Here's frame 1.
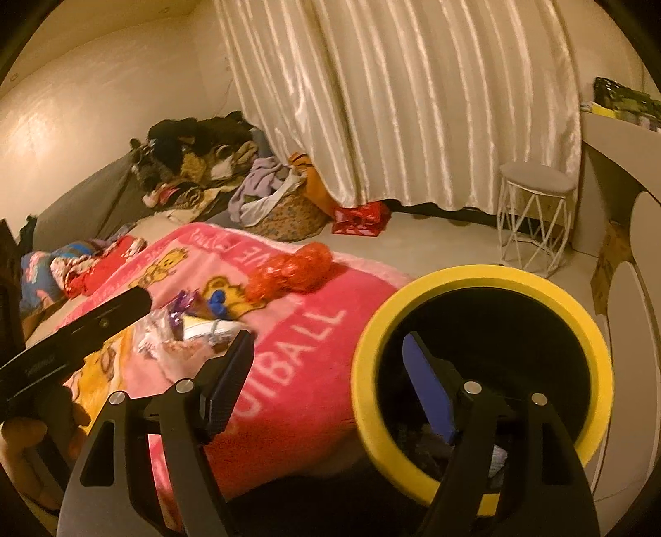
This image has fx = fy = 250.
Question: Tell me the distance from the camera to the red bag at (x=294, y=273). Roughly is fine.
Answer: about 0.3m

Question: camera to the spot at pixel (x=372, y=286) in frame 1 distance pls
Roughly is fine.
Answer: about 0.3m

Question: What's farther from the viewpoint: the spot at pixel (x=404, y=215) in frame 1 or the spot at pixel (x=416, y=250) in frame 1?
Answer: the spot at pixel (x=404, y=215) in frame 1

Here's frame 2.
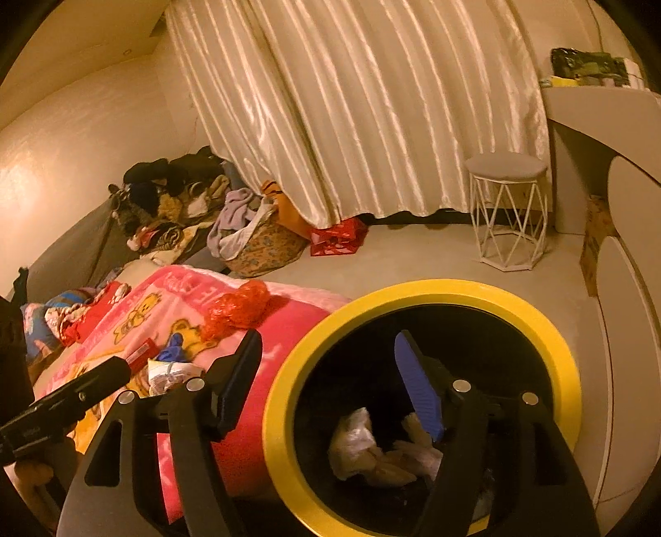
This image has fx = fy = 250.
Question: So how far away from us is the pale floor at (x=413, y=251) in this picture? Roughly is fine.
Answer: about 1.3m

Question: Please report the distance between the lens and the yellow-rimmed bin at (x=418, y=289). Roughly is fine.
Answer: about 0.3m

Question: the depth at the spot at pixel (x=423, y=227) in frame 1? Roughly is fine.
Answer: about 1.4m

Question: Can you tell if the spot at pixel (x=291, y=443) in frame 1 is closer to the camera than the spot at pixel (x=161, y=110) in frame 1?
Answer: yes

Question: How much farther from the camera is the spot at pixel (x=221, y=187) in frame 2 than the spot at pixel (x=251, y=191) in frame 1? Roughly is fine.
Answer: 0.3m

